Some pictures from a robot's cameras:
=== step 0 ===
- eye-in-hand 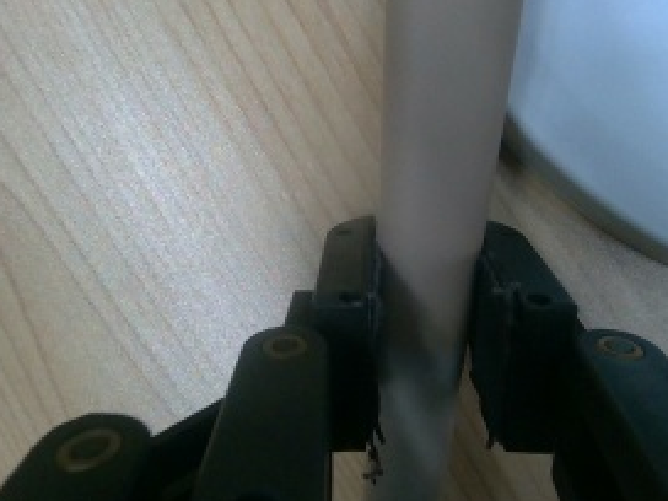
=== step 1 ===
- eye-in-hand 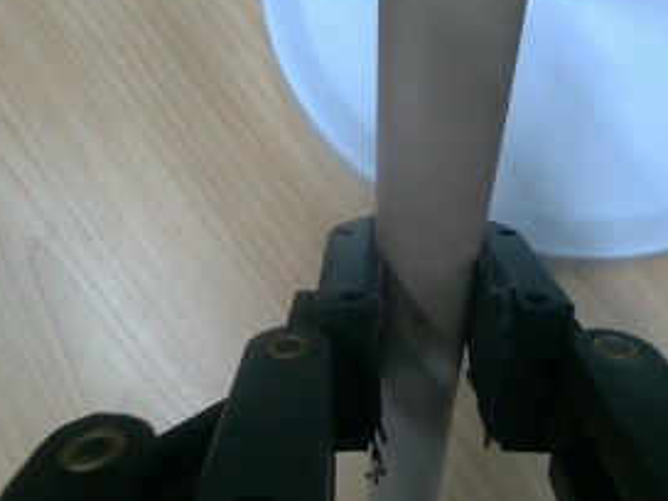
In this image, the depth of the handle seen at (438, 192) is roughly 0.076 m.
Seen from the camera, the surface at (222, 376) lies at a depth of 0.166 m.
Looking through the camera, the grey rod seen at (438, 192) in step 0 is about 0.075 m away.
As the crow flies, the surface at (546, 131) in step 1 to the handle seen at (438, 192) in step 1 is 0.113 m.
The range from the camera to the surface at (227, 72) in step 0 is 0.111 m.
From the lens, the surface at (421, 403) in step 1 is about 0.099 m away.
